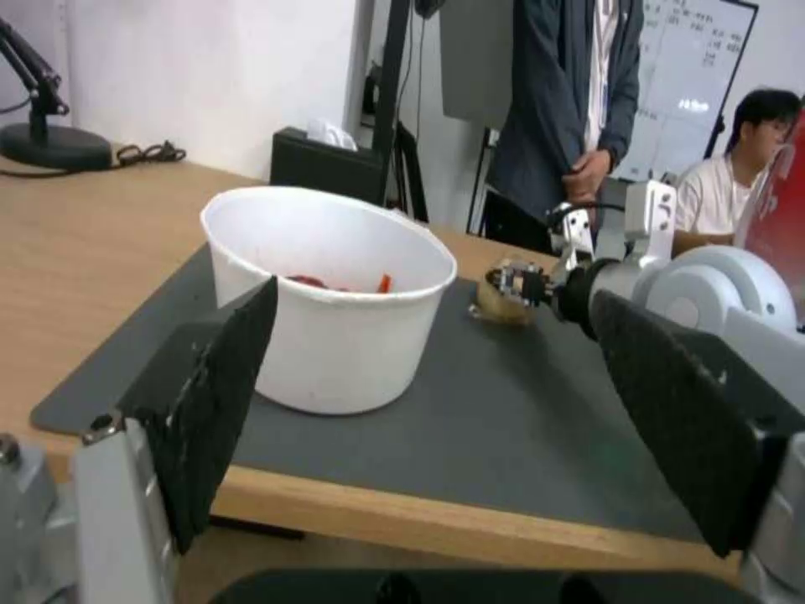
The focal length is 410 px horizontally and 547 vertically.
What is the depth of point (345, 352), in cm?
30.5
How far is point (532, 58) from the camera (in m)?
1.157
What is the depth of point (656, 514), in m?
0.334
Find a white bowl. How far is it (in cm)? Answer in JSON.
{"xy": [345, 351], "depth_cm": 30.4}
